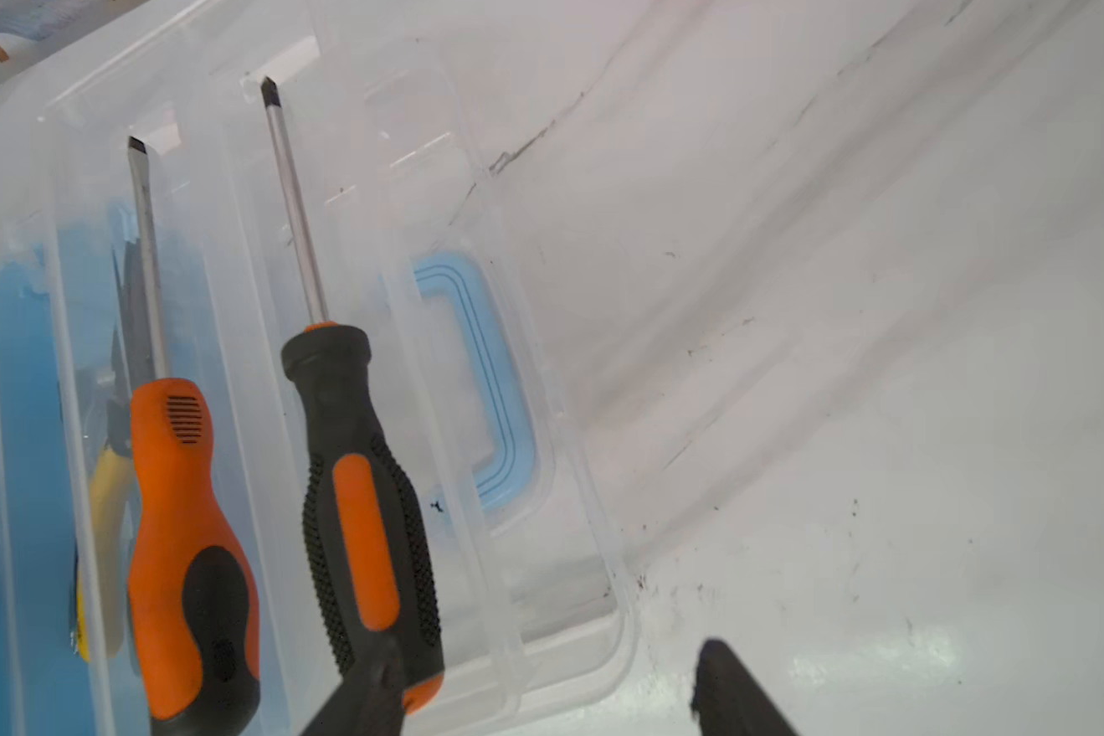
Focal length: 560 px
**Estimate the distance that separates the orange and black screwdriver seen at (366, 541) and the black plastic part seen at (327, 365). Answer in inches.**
Approximately 1.9 in.

